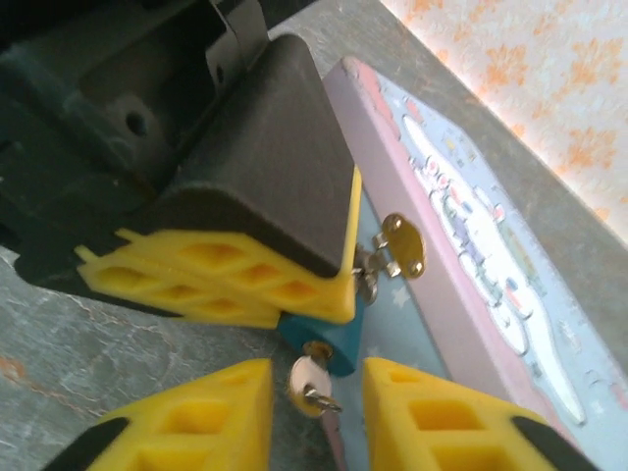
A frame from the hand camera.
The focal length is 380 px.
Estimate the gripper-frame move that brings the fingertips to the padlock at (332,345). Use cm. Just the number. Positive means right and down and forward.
[+0.3, -0.3, +0.7]

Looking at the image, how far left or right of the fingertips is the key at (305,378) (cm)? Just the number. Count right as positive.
-0.3

